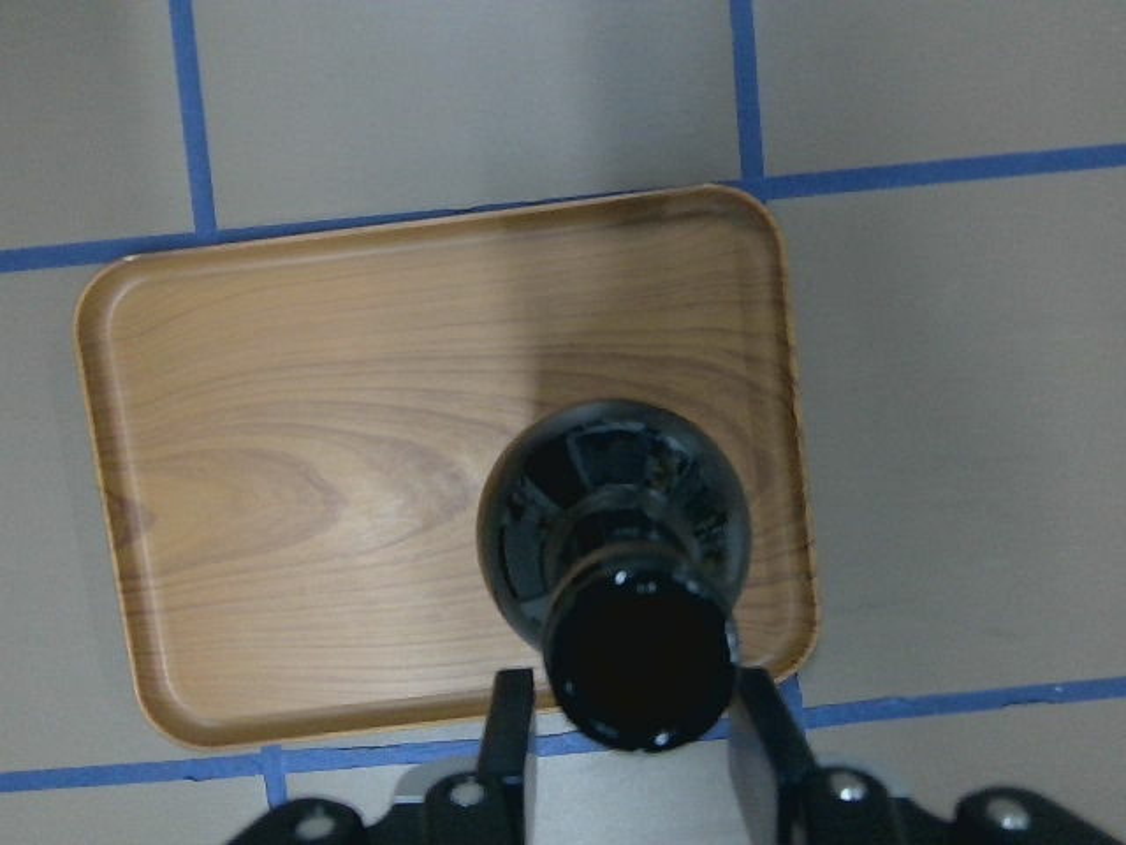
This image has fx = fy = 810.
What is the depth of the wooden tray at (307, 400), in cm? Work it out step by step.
Real span ≈ 22.3 cm
Opposite edges: (420, 223), (481, 712)
Span in the image = √((481 - 420)² + (712 - 223)²) = 493 px
Depth = focal length × real span / span in the image = 810 × 22.3 / 493 = 36.6 cm
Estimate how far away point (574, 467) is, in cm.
20.8
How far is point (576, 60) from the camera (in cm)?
35.3
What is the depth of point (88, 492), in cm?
36.9
